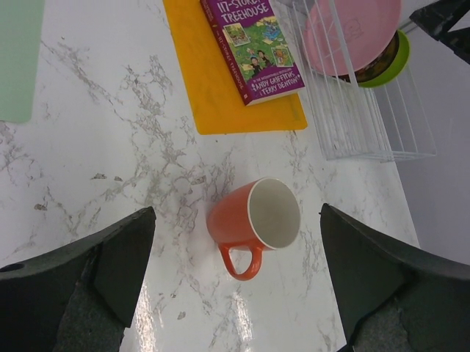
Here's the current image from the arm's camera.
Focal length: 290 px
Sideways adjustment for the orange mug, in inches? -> 0.3 inches to the right
